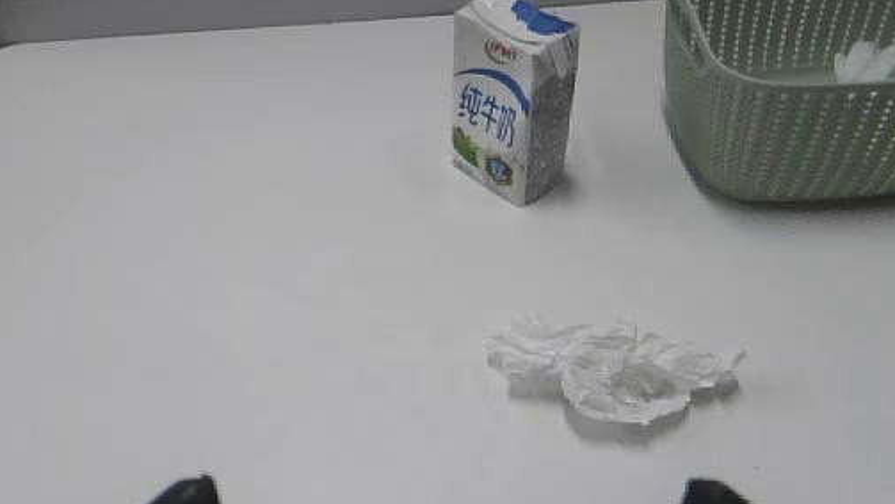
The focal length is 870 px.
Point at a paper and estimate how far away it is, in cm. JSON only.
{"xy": [621, 374], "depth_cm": 42.4}
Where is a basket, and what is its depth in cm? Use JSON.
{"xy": [767, 125], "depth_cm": 47.0}
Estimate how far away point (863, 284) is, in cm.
48.4
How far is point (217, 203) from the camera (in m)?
0.544
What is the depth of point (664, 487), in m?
0.400
